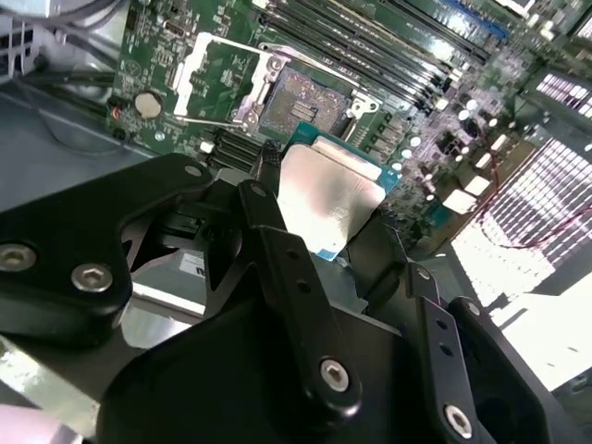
camera range to pixel (333, 57) - 10.6 in
nearer item, pixel (353, 150) vs pixel (448, 17) - Pixel (353, 150)
distance from pixel (439, 102) to pixel (448, 17) - 2.2 in
